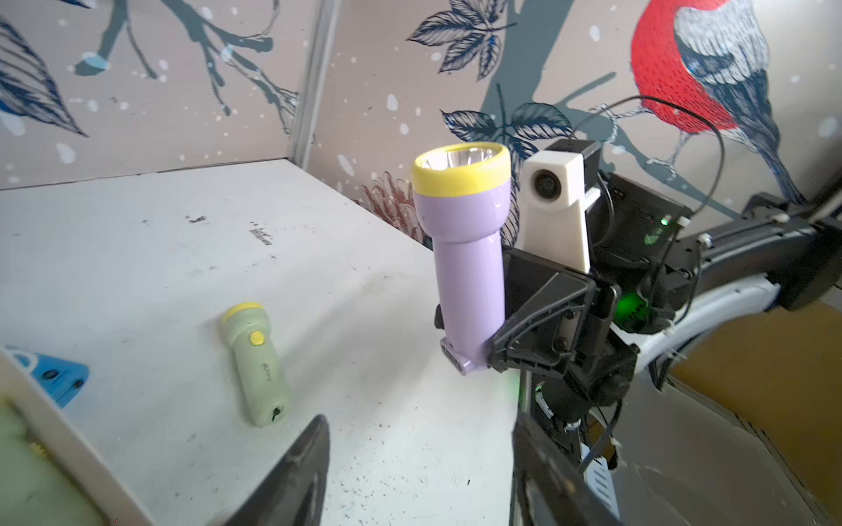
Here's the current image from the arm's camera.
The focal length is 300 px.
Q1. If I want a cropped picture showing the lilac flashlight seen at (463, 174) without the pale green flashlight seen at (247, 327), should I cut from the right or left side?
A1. left

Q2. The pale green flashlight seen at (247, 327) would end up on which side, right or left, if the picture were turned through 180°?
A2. right

